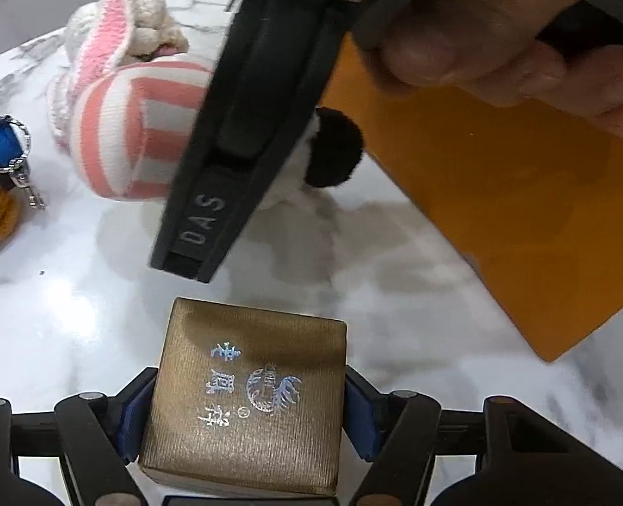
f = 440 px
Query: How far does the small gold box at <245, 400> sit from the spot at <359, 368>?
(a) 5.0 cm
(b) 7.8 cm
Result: b
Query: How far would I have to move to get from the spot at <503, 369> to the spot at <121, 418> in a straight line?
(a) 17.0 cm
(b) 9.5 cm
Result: a
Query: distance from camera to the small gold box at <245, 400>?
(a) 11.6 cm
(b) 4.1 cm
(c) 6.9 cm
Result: a
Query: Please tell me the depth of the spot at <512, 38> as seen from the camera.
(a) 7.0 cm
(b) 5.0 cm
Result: a
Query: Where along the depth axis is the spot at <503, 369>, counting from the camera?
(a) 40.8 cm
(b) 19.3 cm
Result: b
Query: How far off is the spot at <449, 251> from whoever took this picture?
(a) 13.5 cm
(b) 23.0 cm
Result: b
